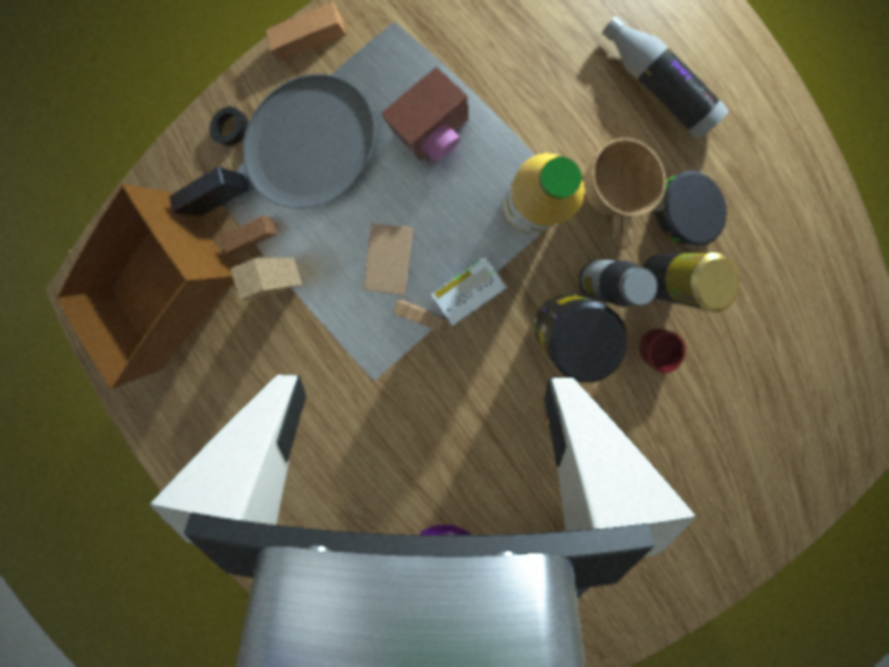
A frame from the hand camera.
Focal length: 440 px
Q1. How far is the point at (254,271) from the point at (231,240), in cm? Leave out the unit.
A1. 10.6

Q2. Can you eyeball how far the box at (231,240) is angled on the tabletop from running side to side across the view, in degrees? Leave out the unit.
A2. 19

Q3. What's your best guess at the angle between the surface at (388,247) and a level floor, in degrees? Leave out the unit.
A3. 0

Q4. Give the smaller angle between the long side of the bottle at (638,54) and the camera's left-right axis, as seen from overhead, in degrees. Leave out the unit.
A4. 43

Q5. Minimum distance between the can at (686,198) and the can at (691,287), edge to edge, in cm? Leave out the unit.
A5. 1.8

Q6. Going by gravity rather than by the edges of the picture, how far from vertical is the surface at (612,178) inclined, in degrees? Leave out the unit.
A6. 90

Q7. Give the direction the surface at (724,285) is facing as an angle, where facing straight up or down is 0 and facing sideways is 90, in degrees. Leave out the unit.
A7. 0

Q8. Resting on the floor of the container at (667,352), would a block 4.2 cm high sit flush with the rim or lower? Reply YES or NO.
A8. NO

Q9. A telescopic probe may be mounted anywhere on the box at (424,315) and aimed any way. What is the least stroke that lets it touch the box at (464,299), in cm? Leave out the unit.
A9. 1.2

